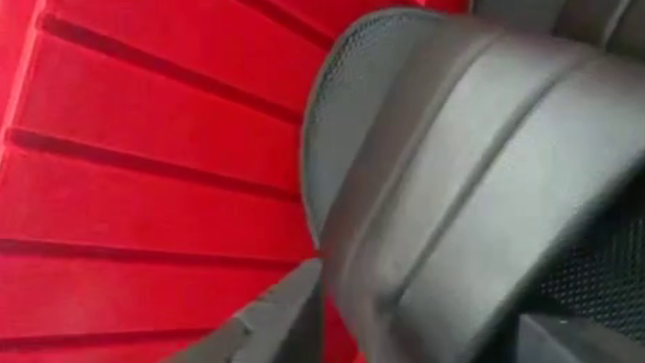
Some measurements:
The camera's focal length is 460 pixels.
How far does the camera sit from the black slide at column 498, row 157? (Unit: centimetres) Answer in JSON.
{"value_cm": 8.8}
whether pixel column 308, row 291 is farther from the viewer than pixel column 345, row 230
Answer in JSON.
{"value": false}
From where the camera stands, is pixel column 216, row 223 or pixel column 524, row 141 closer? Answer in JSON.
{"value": "pixel column 524, row 141"}
